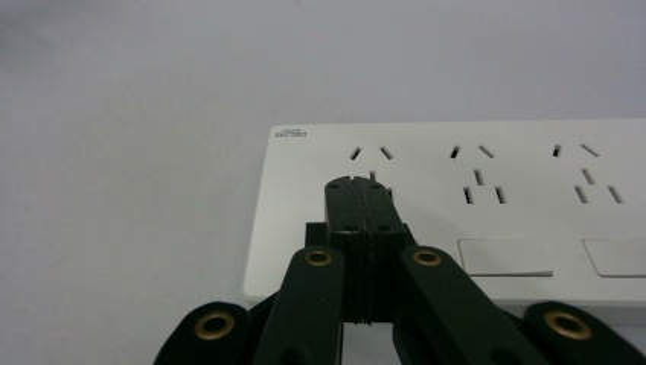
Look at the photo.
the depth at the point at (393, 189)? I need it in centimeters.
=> Around 13.6 centimeters
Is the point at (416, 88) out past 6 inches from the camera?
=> Yes
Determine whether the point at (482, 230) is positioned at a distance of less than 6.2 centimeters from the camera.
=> No
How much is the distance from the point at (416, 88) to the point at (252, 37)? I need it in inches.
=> Around 5.3 inches
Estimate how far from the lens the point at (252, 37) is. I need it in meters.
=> Around 0.254 meters
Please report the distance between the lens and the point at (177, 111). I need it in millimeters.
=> Around 209 millimeters
